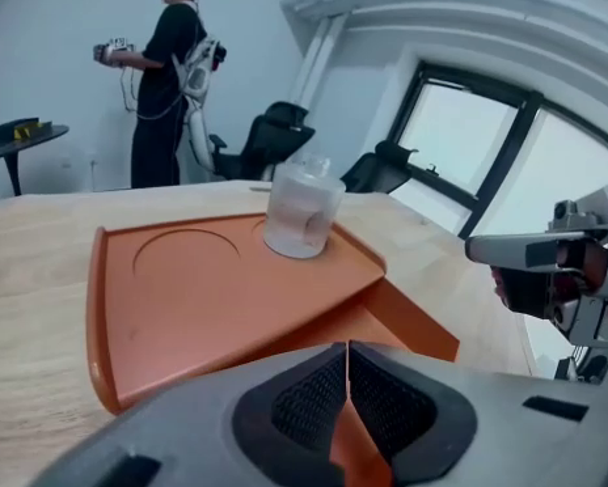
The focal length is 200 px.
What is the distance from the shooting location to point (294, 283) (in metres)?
0.158

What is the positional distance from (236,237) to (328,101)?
1.835 metres

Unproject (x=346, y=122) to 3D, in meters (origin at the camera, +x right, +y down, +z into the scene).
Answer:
(0.313, -0.971, 1.407)

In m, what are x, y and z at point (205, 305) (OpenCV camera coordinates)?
(-0.063, 0.039, 0.119)

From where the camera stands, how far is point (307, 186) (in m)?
0.147

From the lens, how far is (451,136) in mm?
1069

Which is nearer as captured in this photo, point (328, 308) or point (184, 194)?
point (328, 308)

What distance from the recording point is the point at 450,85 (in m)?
0.956

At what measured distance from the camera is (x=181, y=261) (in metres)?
0.142

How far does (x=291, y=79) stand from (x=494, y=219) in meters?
2.131

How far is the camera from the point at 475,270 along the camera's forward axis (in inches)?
17.99

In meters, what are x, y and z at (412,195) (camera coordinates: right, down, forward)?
(0.831, -0.380, 1.369)

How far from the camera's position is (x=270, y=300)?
138 millimetres

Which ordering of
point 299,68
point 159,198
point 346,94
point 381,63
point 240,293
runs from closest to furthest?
point 240,293 → point 159,198 → point 381,63 → point 346,94 → point 299,68

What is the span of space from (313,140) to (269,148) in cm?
61.4

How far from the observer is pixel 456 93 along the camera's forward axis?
0.956 meters

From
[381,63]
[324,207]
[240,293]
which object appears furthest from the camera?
[381,63]

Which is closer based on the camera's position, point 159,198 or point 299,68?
point 159,198

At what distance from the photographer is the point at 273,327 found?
120 mm

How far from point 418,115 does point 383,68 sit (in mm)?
453

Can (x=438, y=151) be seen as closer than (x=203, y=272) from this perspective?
No

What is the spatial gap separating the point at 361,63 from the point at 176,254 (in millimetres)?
1861

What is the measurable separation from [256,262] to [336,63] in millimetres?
2033
